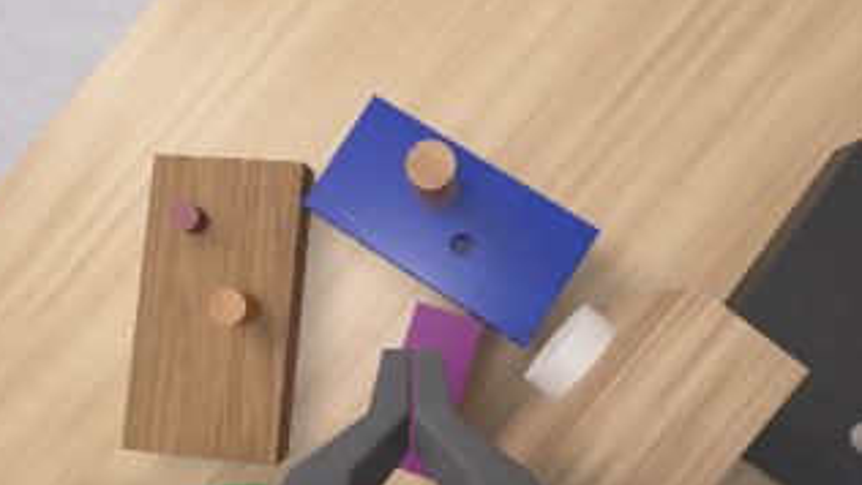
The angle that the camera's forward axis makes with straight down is 8°.
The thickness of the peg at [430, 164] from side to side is 1.6 cm.
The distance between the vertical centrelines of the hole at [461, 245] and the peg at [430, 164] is 2.4 cm.
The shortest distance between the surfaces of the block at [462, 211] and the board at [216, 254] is 0.5 cm.
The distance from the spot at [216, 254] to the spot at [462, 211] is 10.3 cm.
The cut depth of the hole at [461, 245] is 1.0 cm.
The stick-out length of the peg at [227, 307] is 1.9 cm.
